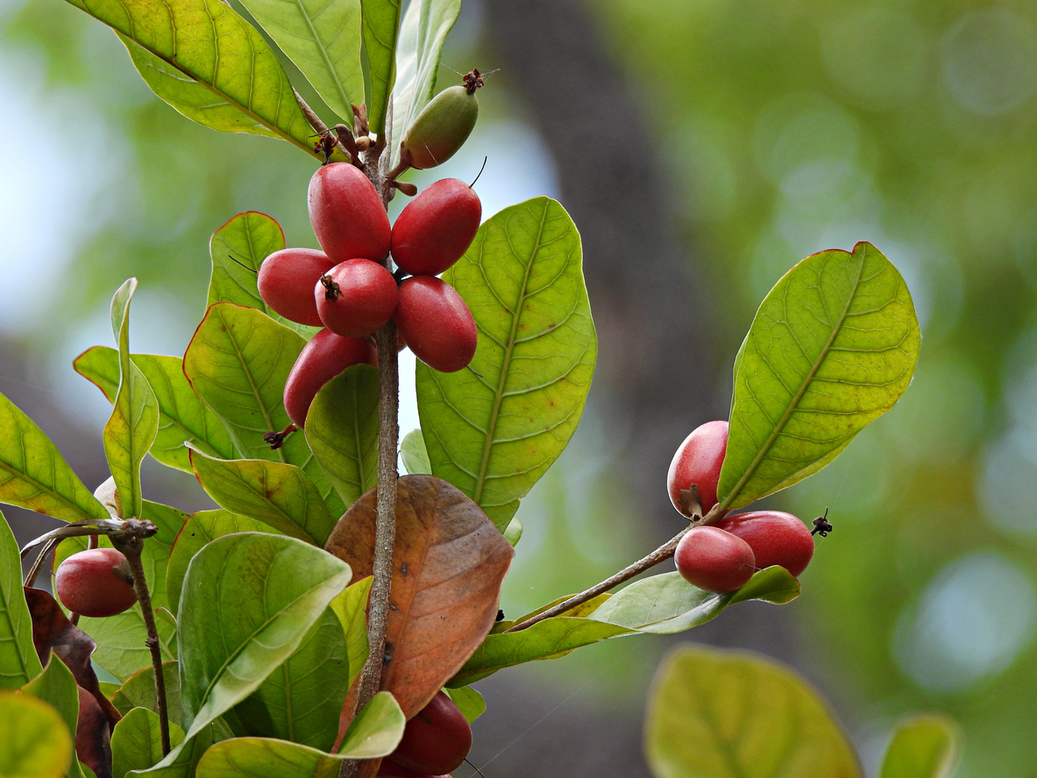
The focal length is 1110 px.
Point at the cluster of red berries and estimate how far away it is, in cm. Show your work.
Location: (368, 282)
Opposite edges: (285, 409), (464, 182)
Size in pixels = sqrt((464 - 285)**2 + (409 - 182)**2) = 289 px
Physical size ~ 5.7 cm
Depth = focal length * physical size / size in pixels = 1110 * 5.7 / 289 = 21.9 cm
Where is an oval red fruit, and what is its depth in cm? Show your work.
Location: (347, 214)
Opposite edges: (324, 165), (374, 260)
Size in pixels = sqrt((374 - 324)**2 + (260 - 165)**2) = 107 px
Physical size ~ 2.1 cm
Depth = focal length * physical size / size in pixels = 1110 * 2.1 / 107 = 21.8 cm
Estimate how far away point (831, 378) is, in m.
0.24
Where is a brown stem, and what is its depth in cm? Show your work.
Location: (623, 572)
Opposite edges: (505, 630), (725, 511)
Size in pixels = sqrt((725 - 505)**2 + (630 - 511)**2) = 250 px
Physical size ~ 5.3 cm
Depth = focal length * physical size / size in pixels = 1110 * 5.3 / 250 = 23.5 cm
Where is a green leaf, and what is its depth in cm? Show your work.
Location: (514, 359)
Opposite edges: (482, 509), (544, 197)
Size in pixels = sqrt((544 - 482)**2 + (509 - 197)**2) = 318 px
Physical size ~ 7.2 cm
Depth = focal length * physical size / size in pixels = 1110 * 7.2 / 318 = 25.1 cm
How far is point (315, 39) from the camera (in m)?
0.26
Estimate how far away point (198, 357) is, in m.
0.26
